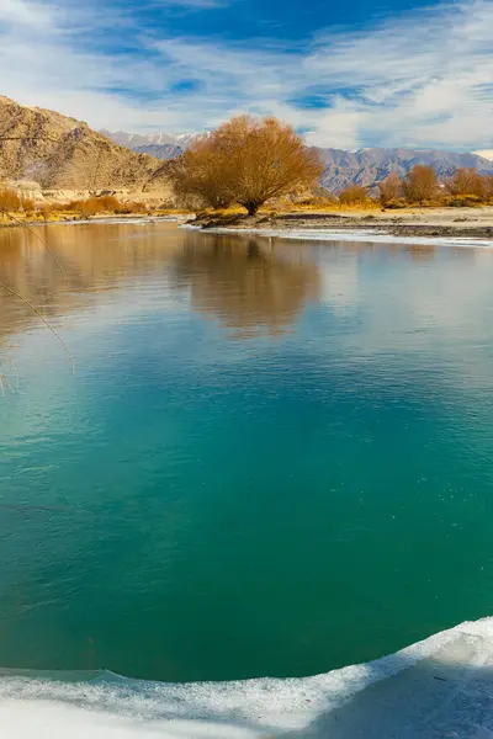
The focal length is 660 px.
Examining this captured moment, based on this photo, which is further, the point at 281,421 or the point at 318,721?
the point at 281,421

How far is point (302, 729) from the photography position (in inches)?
121

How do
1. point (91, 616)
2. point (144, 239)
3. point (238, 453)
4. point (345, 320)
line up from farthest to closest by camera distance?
1. point (144, 239)
2. point (345, 320)
3. point (238, 453)
4. point (91, 616)

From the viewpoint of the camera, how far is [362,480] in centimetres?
575

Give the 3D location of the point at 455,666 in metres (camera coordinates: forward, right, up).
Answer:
(3.50, 1.12, -1.59)

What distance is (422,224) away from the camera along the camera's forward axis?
120ft

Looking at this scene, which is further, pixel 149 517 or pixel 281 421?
pixel 281 421

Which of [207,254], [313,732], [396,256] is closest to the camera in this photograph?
[313,732]

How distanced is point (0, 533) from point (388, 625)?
115 inches

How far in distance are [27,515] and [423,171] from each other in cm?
7194

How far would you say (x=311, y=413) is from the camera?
7.38m

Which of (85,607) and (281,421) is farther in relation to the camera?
(281,421)

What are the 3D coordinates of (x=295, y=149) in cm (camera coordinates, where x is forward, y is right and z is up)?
(5281, 392, 1773)

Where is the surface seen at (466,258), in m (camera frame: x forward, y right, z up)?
(22.62, 7.59, 3.85)

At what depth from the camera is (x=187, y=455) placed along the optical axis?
6.33 metres

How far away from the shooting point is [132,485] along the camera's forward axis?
575cm

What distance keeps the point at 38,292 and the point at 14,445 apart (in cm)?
1135

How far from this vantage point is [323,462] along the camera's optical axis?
20.1ft

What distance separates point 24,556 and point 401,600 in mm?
2622

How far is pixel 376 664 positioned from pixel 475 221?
3642 cm

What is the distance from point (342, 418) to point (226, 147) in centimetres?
5180

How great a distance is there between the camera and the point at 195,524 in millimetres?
5141

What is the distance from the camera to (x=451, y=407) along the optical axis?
733 centimetres
